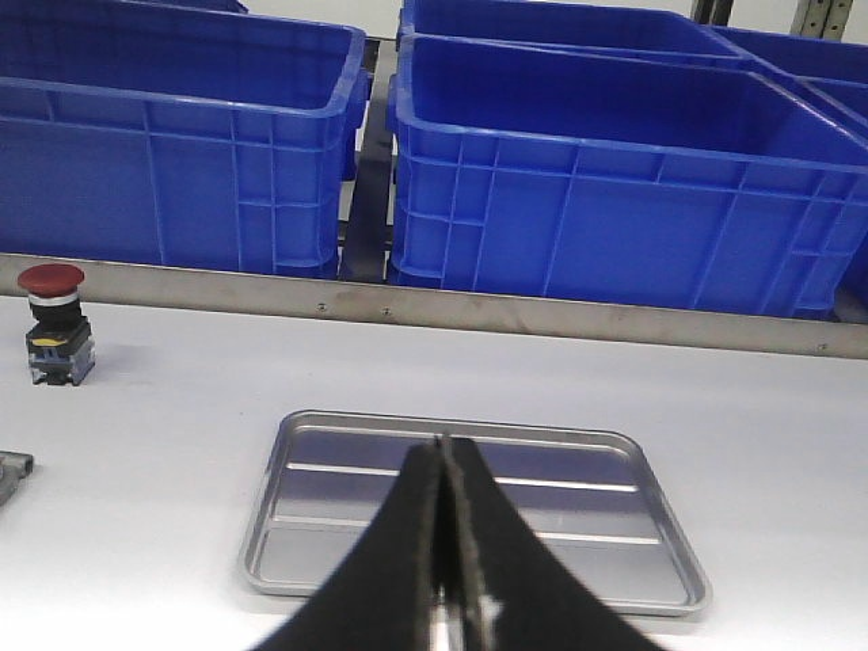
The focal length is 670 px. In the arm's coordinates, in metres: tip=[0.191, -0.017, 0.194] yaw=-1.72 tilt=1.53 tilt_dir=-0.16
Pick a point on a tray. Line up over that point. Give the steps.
Tray: pixel (583, 487)
Where the gripper would land: below the image
Error right in the image ≈ 0.105 m
Error up in the image ≈ 0.244 m
Image right, in the arm's axes = (cos(yaw), sin(yaw)) = (cos(-1.72), sin(-1.72)) = (-0.149, -0.989)
Image up, in the arm's axes = (-sin(yaw), cos(yaw)) = (0.989, -0.149)
Move = error right × image right + error up × image up = 0.105 × (-0.149, -0.989) + 0.244 × (0.989, -0.149) = (0.226, -0.140) m
Target = tip + move = (0.191, -0.017) + (0.226, -0.140) = (0.417, -0.157) m
Length of the move = √(0.226² + (-0.140)²) = 0.266 m
Already lined up (within 0.02 m)? 0.266 ≥ 0.02, so no
